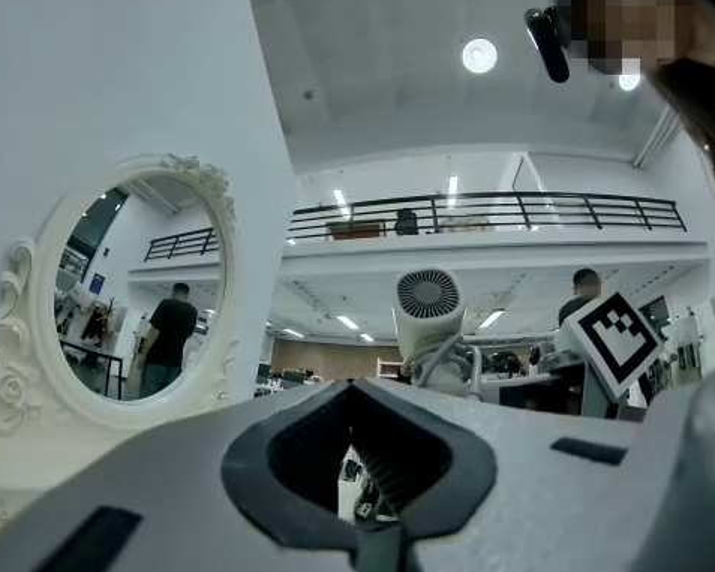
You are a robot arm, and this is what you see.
Please determine whether point (369, 364) is closer to the camera than point (381, 148). (yes/no) -> no
camera to point (381, 62) distance pls
(Unit: metres) -> 2.75 m
Compared with point (415, 190), is point (357, 367) farther from the camera? (yes/no) -> yes
Is the distance from the camera to point (341, 217) smaller than the distance from the camera to point (454, 451)? (yes/no) -> no
Estimate how far point (381, 148) lies from point (341, 217) in the physical scene. (Unit: metres) -> 1.91 m
What distance separates point (369, 364) from point (357, 367) in metres? -> 0.36 m
